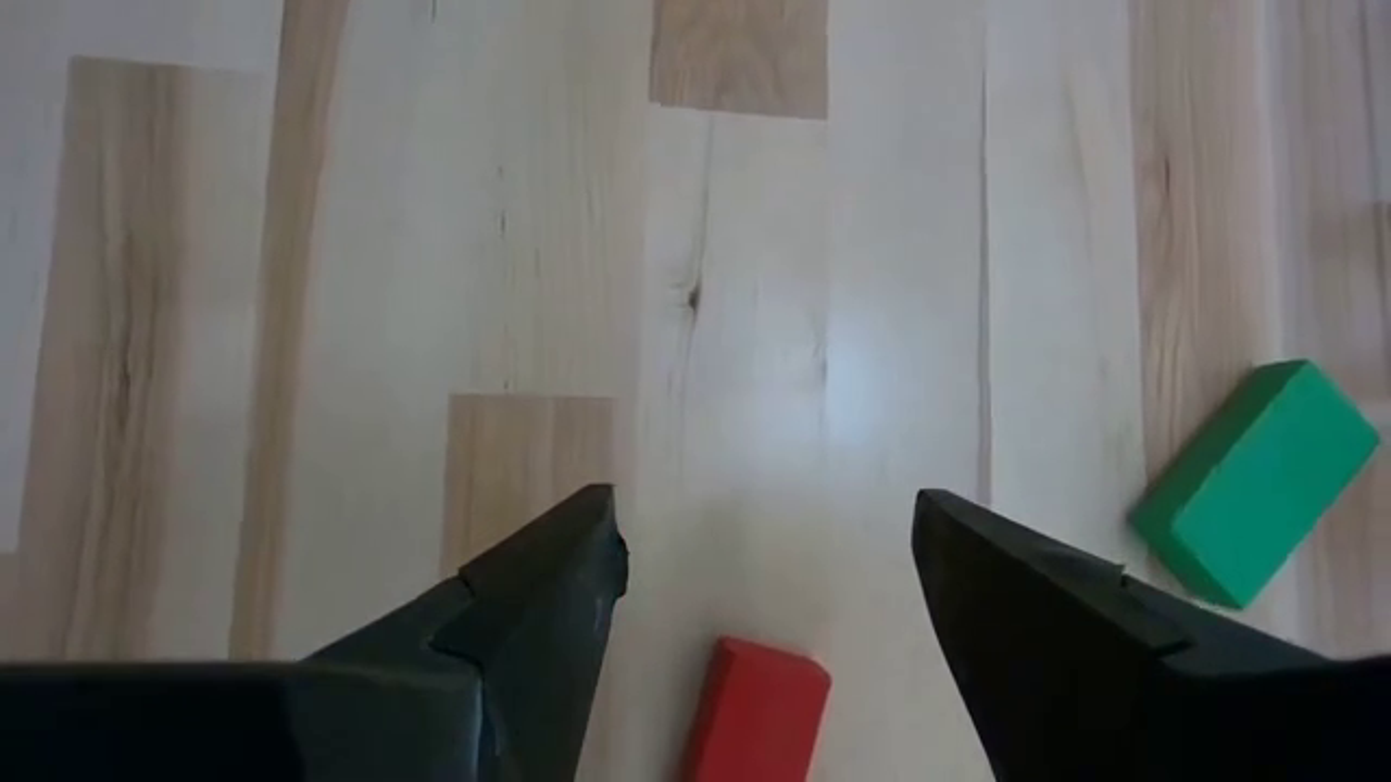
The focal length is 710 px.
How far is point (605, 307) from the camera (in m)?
0.17
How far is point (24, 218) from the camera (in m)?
0.15
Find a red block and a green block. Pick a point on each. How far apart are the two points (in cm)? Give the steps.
Red block: pixel (757, 707), depth ≈ 15.0 cm
Green block: pixel (1255, 483), depth ≈ 17.1 cm
Difference across the image ≈ 13.2 cm
Depth difference = 17.1 - 15.0 = 2.1 cm
Distance = √(difference across the image² + depth difference²) = √(13.2² + 2.1²) = 13.4 cm
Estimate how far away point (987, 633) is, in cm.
8.5
